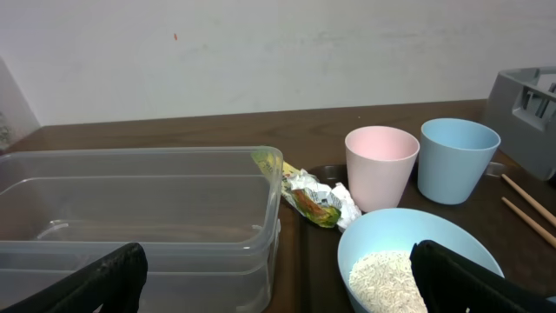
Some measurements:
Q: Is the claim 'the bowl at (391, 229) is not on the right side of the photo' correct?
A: no
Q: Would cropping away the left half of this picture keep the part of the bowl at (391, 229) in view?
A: yes
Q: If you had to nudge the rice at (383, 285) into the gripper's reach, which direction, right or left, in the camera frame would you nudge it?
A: left
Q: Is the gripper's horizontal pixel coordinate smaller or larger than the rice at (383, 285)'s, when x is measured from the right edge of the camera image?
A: larger
